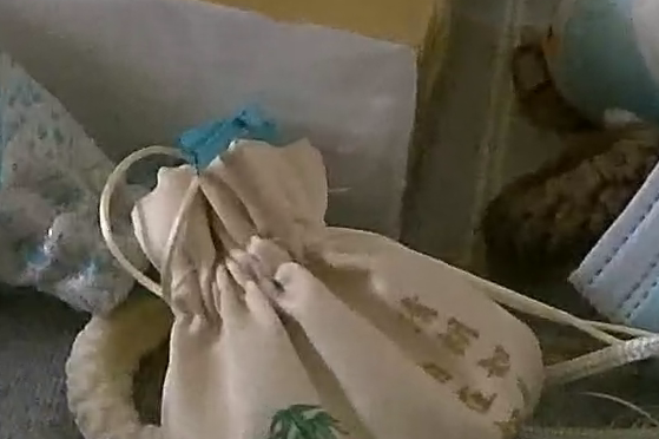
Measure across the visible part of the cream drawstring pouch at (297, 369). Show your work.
Physical size ≈ 5.9 cm
Edges: (163, 383), (539, 346)
Size in pixels = sqrt((539 - 163)^2 + (383 - 346)^2) = 378 px
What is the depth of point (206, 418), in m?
0.13
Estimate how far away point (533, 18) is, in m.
0.25
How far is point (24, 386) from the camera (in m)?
0.17
